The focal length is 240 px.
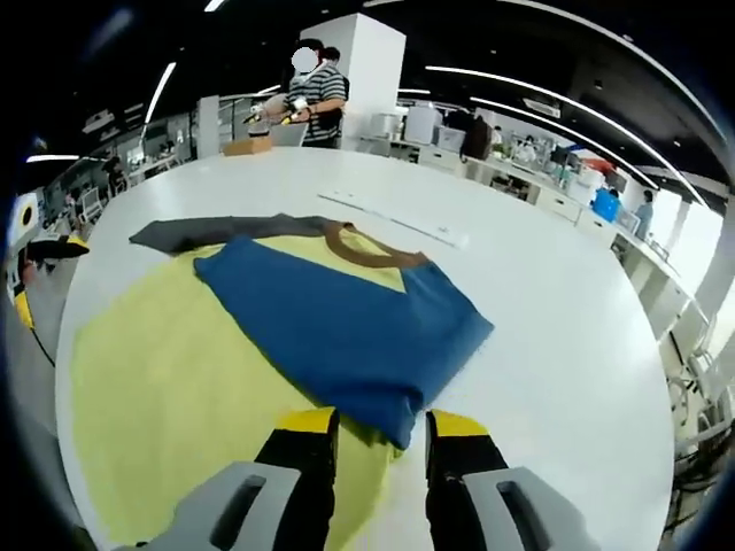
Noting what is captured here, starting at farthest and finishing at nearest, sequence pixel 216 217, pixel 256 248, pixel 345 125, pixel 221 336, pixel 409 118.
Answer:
pixel 345 125 → pixel 409 118 → pixel 216 217 → pixel 256 248 → pixel 221 336

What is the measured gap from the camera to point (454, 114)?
1619 millimetres

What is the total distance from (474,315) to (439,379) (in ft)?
0.28

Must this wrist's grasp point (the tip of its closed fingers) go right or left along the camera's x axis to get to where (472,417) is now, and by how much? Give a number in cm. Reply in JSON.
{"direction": "right", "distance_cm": 5.6}

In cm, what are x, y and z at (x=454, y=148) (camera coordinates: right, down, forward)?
(72.5, -138.5, 188.0)

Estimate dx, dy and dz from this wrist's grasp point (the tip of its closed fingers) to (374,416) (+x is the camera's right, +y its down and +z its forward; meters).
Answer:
(-0.012, 0.016, 0.007)

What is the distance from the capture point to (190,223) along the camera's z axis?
1.115 feet

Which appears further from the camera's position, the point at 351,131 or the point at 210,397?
the point at 351,131

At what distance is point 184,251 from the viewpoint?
10.21 inches

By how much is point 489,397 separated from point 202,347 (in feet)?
0.74

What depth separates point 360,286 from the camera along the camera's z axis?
23.1cm

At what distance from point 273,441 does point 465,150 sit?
7.763 ft

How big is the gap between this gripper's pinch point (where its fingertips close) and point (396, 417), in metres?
0.02

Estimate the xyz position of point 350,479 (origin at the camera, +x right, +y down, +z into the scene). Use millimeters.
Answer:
(-14, 100, 106)

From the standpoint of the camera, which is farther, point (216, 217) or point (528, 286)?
point (216, 217)

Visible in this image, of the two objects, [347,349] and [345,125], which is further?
[345,125]

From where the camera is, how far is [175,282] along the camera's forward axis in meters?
0.20

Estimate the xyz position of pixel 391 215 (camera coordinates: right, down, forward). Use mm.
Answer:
(25, -140, 399)

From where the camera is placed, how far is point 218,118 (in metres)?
3.42

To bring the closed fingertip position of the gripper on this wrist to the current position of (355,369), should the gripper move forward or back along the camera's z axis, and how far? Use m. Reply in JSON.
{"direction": "forward", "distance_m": 0.033}

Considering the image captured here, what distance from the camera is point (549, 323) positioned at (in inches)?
8.93

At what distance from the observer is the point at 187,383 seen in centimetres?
12.4

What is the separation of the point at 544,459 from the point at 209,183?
3.014 feet

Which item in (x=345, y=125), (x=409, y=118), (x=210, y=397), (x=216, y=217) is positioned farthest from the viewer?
(x=345, y=125)

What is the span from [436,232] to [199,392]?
0.36 metres

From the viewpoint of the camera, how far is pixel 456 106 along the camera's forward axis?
14.157 feet

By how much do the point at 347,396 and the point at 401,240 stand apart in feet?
0.78
